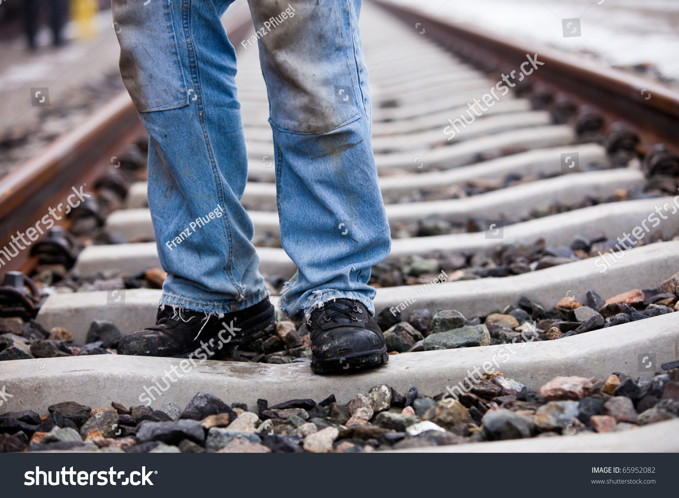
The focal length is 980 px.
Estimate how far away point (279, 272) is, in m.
1.851
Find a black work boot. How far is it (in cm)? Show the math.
Location: (198, 332)
Opposite edges: (118, 345), (274, 320)
Size in the image = sqrt((274 - 118)^2 + (345 - 320)^2) = 158 px
True size ≈ 24.6 cm
Depth = focal length * true size / size in the image = 980 * 24.6 / 158 = 152.6 cm
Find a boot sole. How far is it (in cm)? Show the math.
Location: (243, 335)
Opposite edges: (171, 357), (274, 316)
Size in the image = sqrt((274 - 171)^2 + (357 - 316)^2) = 111 px
True size ≈ 17.7 cm
Depth = focal length * true size / size in the image = 980 * 17.7 / 111 = 156.3 cm
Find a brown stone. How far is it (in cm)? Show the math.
Location: (566, 388)
Opposite edges: (540, 392), (592, 385)
Size in the image = sqrt((592 - 540)^2 + (392 - 385)^2) = 52 px
True size ≈ 6.9 cm
Depth = focal length * true size / size in the image = 980 * 6.9 / 52 = 130.0 cm
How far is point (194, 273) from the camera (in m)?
1.471
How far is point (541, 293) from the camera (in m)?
1.603
